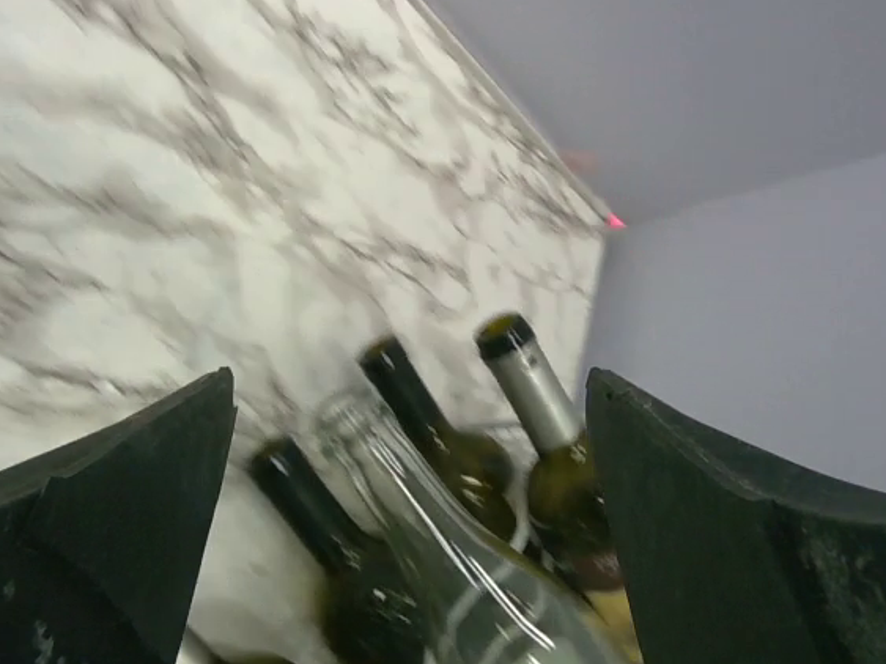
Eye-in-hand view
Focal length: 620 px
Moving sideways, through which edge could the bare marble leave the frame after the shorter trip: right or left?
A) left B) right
A
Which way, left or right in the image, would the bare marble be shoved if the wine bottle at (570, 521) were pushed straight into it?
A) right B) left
B
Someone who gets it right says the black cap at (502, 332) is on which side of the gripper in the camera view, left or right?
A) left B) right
B
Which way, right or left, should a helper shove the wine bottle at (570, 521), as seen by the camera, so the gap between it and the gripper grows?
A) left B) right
B
